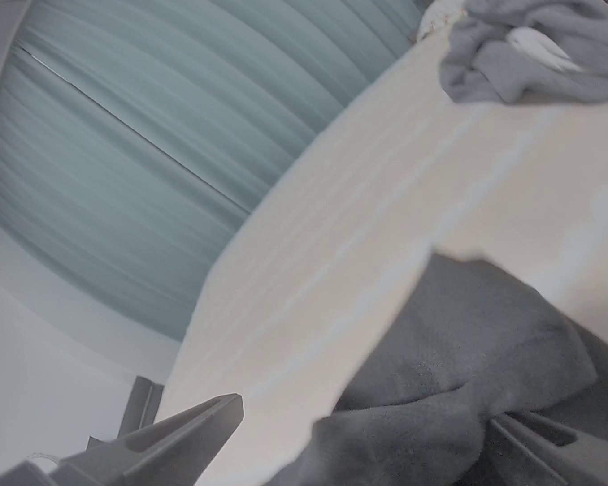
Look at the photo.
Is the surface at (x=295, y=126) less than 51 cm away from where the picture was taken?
nope
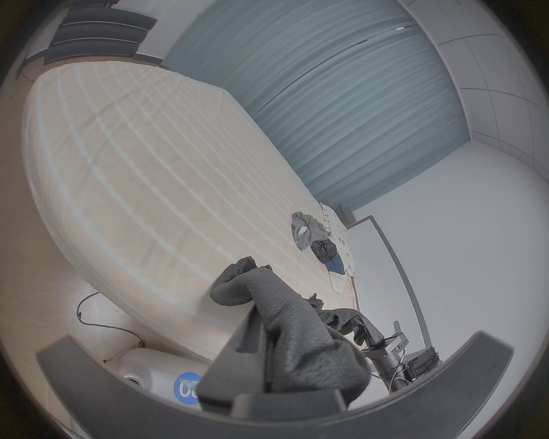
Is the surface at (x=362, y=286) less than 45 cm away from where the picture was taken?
nope
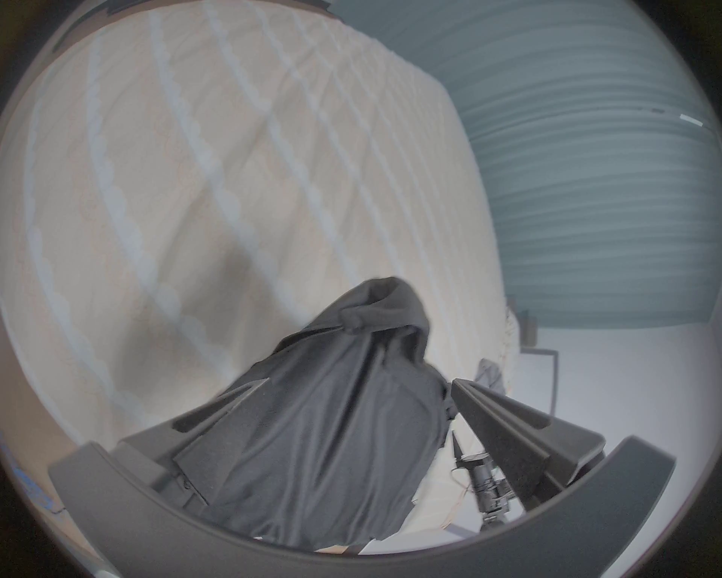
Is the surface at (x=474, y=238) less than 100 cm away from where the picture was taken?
yep
